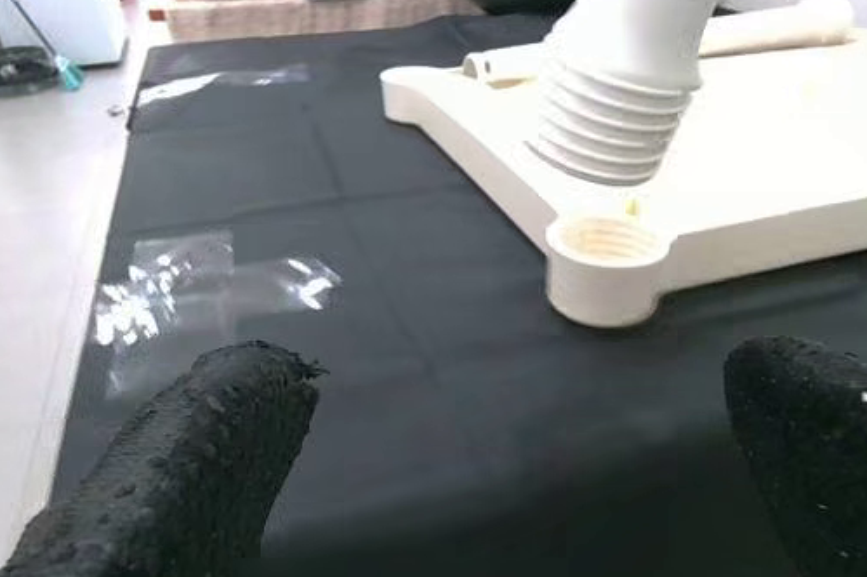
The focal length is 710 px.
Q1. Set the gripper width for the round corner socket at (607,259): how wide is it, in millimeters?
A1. 53 mm

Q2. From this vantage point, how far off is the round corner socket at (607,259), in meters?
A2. 0.34 m

